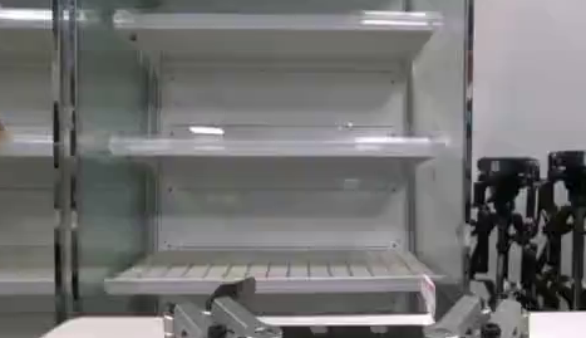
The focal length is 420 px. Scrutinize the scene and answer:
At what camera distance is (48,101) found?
150.6 centimetres

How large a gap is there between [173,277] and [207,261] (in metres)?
0.160

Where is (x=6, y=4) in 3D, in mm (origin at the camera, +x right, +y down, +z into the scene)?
(-1006, -578, 1535)

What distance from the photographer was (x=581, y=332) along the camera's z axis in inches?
22.10

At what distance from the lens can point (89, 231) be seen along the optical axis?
3.498 ft

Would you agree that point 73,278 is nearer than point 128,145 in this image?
Yes

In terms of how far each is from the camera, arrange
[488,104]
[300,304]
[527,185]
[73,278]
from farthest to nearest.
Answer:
1. [488,104]
2. [300,304]
3. [527,185]
4. [73,278]

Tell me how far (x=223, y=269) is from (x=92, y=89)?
592 mm

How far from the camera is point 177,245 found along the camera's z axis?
1462 mm

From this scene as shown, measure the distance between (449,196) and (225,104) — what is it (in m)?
0.846

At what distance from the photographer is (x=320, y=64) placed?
4.949ft

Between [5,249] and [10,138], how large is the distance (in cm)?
46.3

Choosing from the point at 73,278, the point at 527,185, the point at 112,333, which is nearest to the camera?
the point at 112,333

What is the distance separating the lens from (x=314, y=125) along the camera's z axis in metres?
1.519

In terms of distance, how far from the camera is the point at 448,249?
1.084 m

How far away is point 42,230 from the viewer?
4.783ft

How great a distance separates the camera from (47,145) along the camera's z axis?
3.566 ft

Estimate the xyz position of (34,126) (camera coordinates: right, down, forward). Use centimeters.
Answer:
(-90.8, -14.9, 151.1)

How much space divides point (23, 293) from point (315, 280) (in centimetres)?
71.8

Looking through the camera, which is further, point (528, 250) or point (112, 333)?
point (528, 250)

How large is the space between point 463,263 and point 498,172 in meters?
0.397

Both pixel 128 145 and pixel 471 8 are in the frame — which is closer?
pixel 471 8

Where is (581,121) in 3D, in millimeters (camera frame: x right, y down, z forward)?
(1229, -204, 1693)
